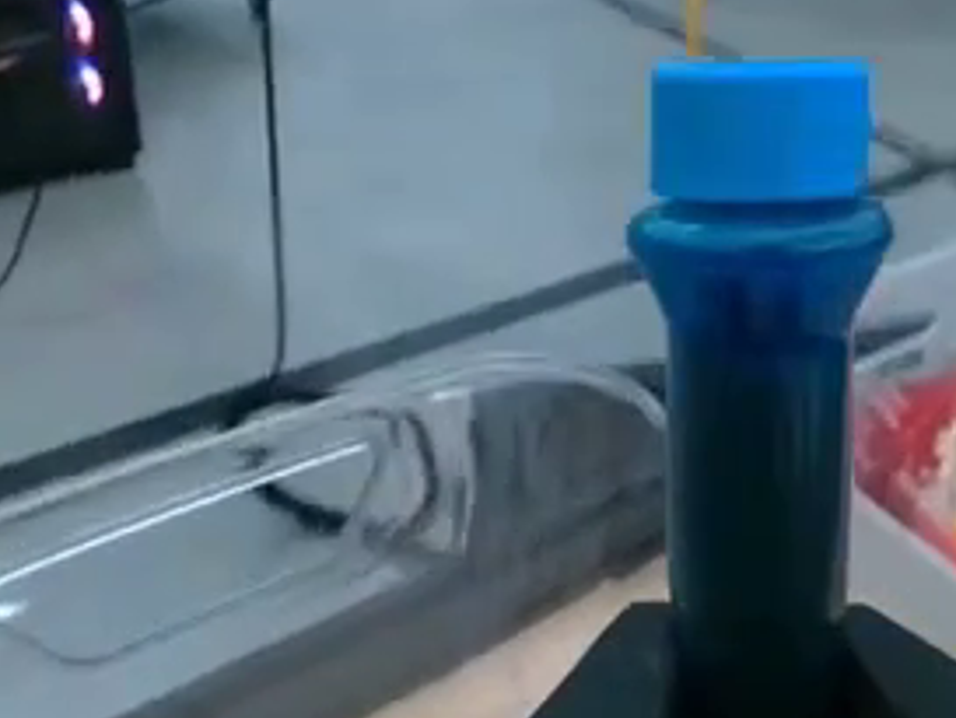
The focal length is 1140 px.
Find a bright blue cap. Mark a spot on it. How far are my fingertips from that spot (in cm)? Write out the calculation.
Where the fingertips would meet: pixel (745, 644), depth ≈ 11.0 cm
Bright blue cap: pixel (761, 134), depth ≈ 8.1 cm
Forward = object depth − fingertip depth = 8.1 − 11.0 = -2.9 cm
Right of the fingertips ≈ -0.1 cm
Down from the fingertips ≈ -4.1 cm
Distance = √(forward² + right² + down²) = √((-2.9)² + (-0.1)² + (-4.1)²) = 5.0 cm
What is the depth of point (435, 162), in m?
2.303
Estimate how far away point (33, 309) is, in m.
1.758
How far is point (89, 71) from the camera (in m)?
2.088
